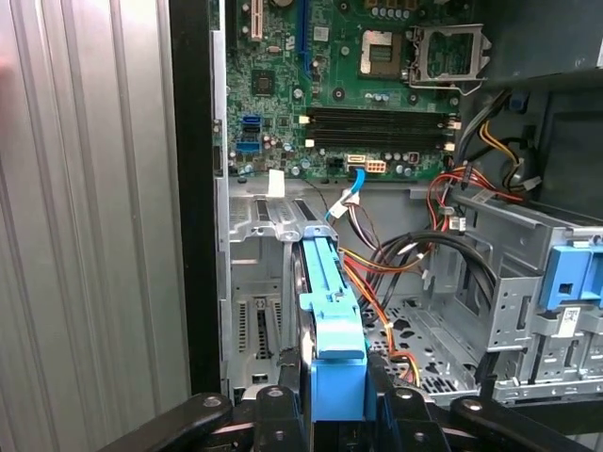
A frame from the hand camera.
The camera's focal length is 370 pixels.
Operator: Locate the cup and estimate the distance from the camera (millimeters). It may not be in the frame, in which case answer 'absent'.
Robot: absent
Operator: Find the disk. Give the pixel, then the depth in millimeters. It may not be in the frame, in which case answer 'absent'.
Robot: x=325, y=301, 161 mm
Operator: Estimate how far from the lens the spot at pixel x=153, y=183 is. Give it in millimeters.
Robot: Looks like 370 mm.
